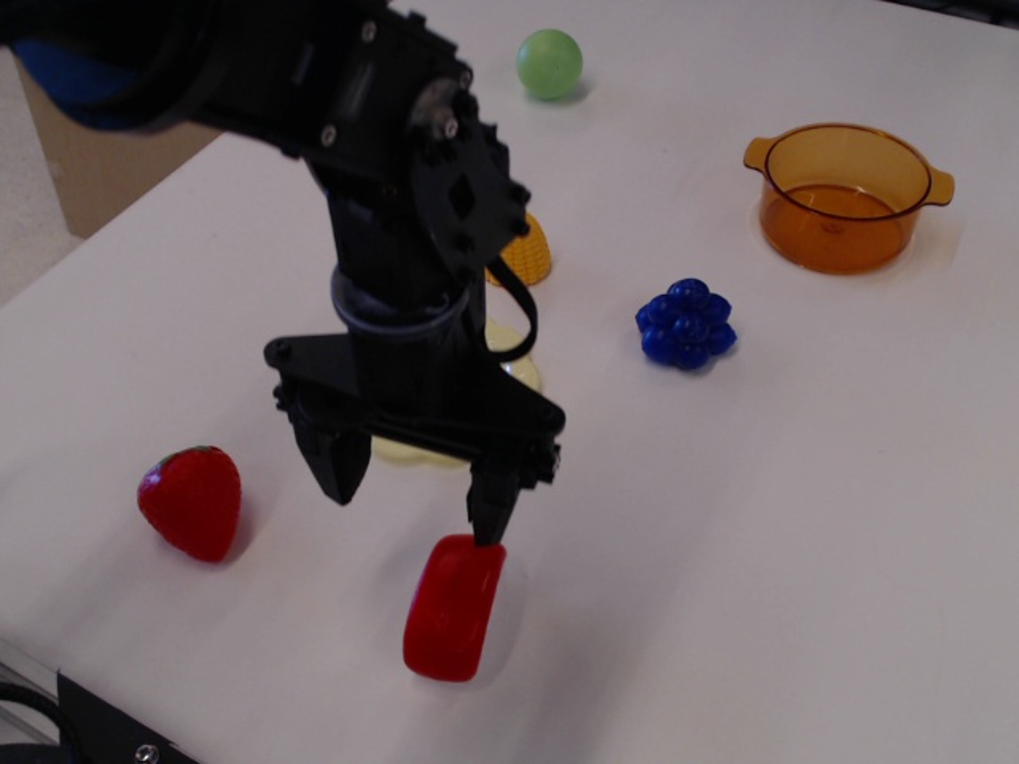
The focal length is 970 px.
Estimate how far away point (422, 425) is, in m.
0.324
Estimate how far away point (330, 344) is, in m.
0.324
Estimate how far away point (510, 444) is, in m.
0.310
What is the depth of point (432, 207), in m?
0.235
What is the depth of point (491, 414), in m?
0.304
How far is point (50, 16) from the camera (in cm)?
14.0
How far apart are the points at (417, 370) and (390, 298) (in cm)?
3.0
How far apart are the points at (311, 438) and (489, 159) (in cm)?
13.0
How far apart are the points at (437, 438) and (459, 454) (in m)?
0.009
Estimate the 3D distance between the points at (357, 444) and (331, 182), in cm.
12.8
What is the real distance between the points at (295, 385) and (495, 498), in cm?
8.0
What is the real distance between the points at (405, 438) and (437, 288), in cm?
7.5
